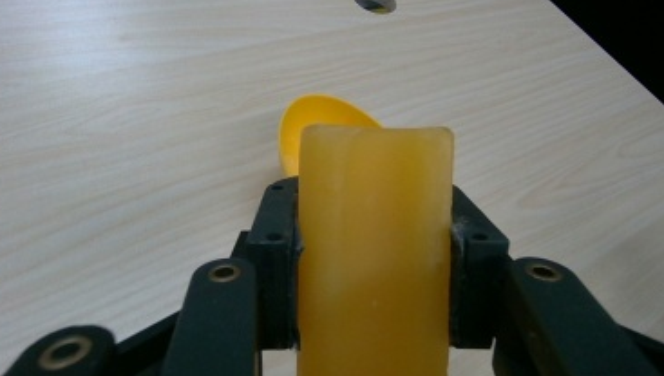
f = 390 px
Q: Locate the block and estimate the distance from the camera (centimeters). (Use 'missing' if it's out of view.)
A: (375,263), 7.8 centimeters
